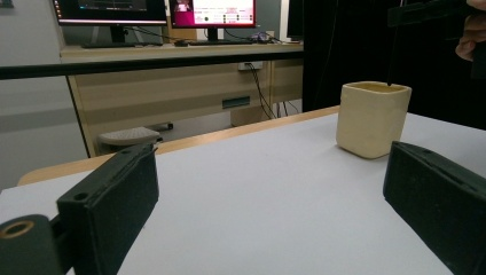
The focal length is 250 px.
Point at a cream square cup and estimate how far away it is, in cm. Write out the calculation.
Position in the image: (374, 108)
Opposite edges: (339, 115), (403, 124)
Span in pixels = sqrt((403 - 339)^2 + (124 - 115)^2) = 65 px
Actual span ≈ 9.7 cm
Distance = focal length * actual span / span in pixels = 250 * 9.7 / 65 = 37.3 cm
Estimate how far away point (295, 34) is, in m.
2.48
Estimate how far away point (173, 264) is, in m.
0.22
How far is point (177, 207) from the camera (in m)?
0.29
